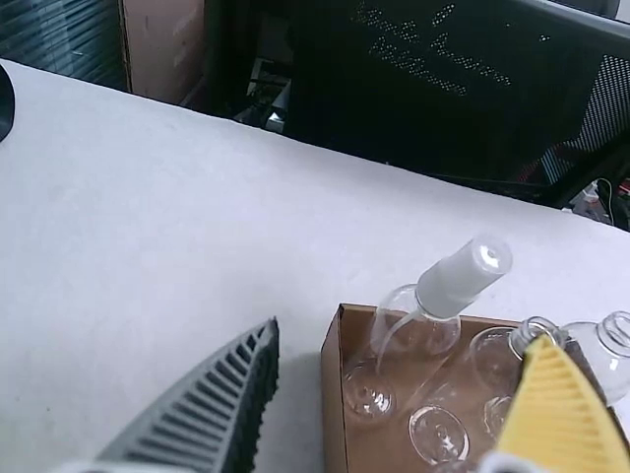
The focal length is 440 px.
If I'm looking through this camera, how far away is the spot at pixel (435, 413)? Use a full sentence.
In this image, the depth of the spot at pixel (435, 413) is roughly 28.1 cm.
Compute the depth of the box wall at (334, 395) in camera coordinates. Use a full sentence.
The picture puts the box wall at (334, 395) at a depth of 24.6 cm.
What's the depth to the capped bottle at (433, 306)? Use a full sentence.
The camera sees the capped bottle at (433, 306) at a depth of 20.4 cm.
